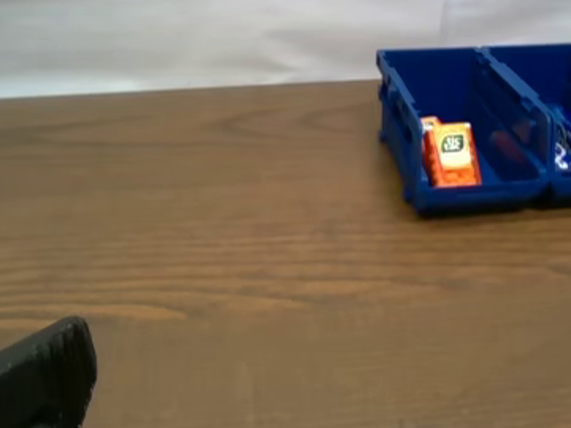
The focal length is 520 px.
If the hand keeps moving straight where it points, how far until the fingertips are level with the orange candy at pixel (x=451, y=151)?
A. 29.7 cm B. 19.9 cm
A
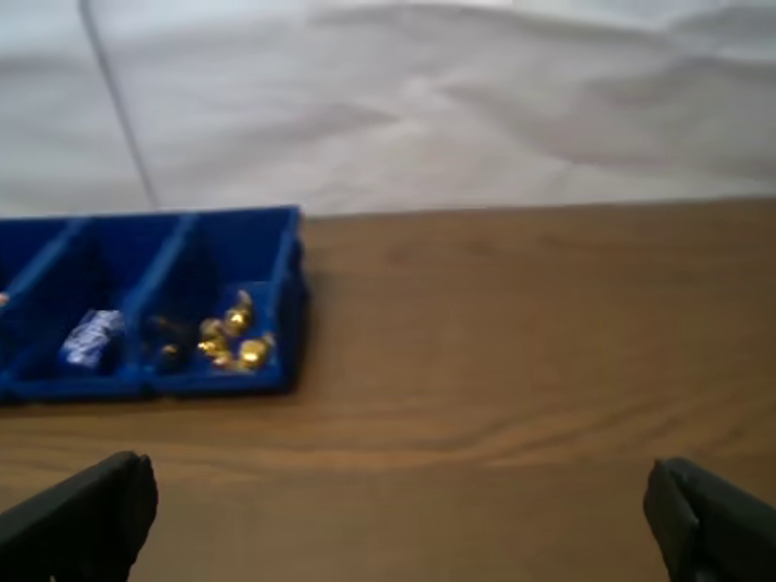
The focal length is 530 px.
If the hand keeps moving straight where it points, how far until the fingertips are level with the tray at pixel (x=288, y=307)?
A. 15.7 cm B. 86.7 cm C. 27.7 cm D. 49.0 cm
C
